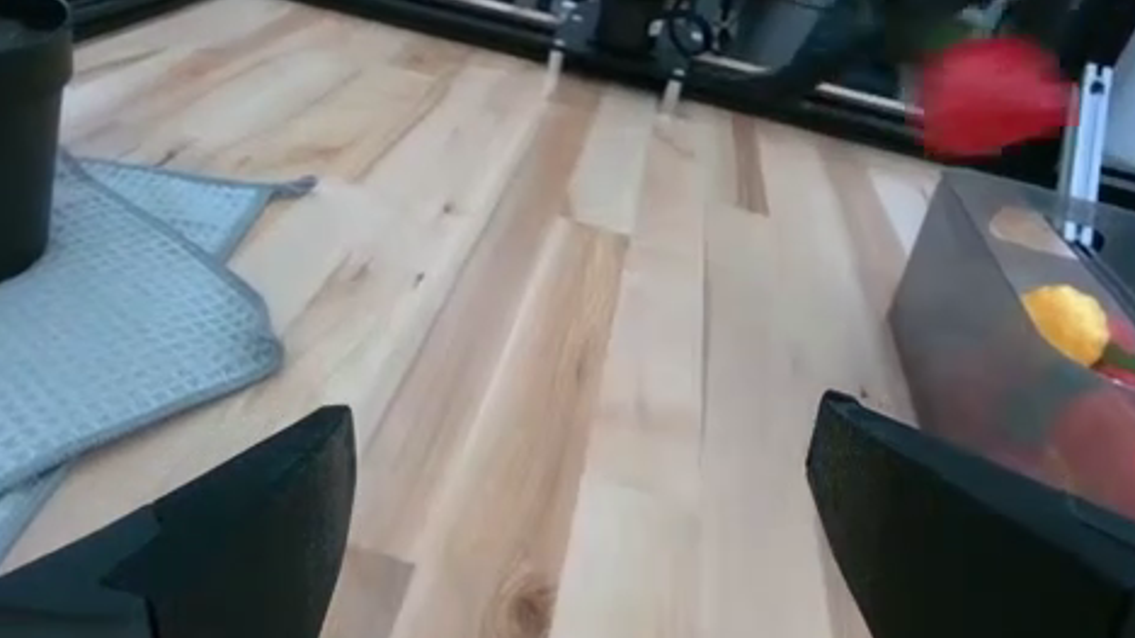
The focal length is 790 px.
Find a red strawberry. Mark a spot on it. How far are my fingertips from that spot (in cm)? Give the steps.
Where the fingertips would meet: at (578, 436), depth ≈ 11.0 cm
Red strawberry: at (990, 83), depth ≈ 24.1 cm
Forward = object depth - fingertip depth = 24.1 - 11.0 = 13.1 cm
Right of the fingertips ≈ 14.0 cm
Down from the fingertips ≈ -8.5 cm
Total distance = √(forward² + right² + down²) = √(13.1² + 14.0² + (-8.5)²) = 21.0 cm
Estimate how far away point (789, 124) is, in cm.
72.0
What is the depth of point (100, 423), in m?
0.26
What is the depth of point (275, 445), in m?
0.09
